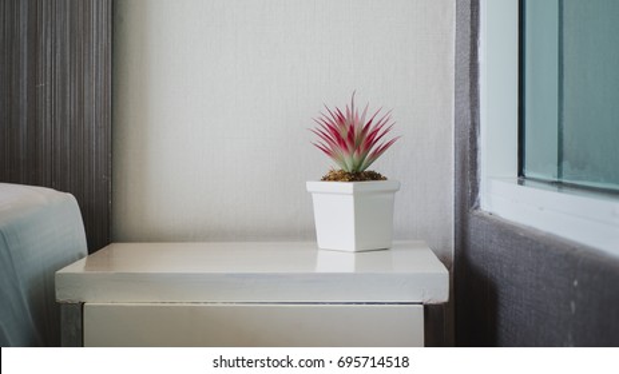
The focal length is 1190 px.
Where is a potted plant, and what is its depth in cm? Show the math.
Pixel: (353, 182)
Edges: (353, 94), (354, 250)
Apparent span = √((354 - 353)² + (250 - 94)²) = 156 px
Real span ≈ 20.2 cm
Distance from the camera = focal length × real span / apparent span = 1190 × 20.2 / 156 = 154.1 cm
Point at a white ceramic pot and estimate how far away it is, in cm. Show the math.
Pixel: (353, 214)
Edges: (314, 213), (392, 215)
Apparent span = √((392 - 314)² + (215 - 213)²) = 78 px
Real span ≈ 10.0 cm
Distance from the camera = focal length × real span / apparent span = 1190 × 10.0 / 78 = 152.6 cm
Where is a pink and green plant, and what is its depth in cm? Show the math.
Pixel: (353, 136)
Edges: (312, 131), (399, 138)
Apparent span = √((399 - 312)² + (138 - 131)²) = 87 px
Real span ≈ 11.3 cm
Distance from the camera = focal length × real span / apparent span = 1190 × 11.3 / 87 = 154.6 cm
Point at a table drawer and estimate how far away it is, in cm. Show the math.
Pixel: (252, 325)
Edges: (83, 322), (423, 325)
Apparent span = √((423 - 83)² + (325 - 322)²) = 340 px
Real span ≈ 39.4 cm
Distance from the camera = focal length × real span / apparent span = 1190 × 39.4 / 340 = 137.9 cm
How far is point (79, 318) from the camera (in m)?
1.391
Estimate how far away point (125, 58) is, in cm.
172.6
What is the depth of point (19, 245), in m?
1.386
